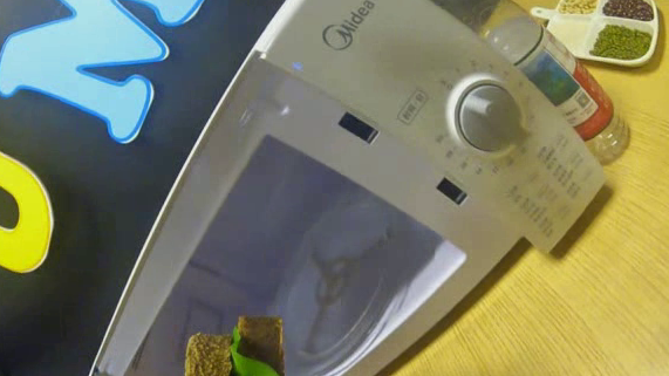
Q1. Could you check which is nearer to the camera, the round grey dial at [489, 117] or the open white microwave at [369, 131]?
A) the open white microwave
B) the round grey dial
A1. B

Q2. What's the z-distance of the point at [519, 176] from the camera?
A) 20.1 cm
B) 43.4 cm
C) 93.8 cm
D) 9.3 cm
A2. A

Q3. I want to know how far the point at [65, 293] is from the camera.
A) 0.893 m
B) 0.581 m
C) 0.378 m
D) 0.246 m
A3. B

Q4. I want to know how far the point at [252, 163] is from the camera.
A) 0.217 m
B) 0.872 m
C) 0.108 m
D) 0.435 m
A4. A

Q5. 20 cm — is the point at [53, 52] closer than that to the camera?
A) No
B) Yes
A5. A

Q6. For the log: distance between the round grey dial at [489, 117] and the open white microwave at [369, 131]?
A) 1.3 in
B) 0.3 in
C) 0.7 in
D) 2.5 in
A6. D

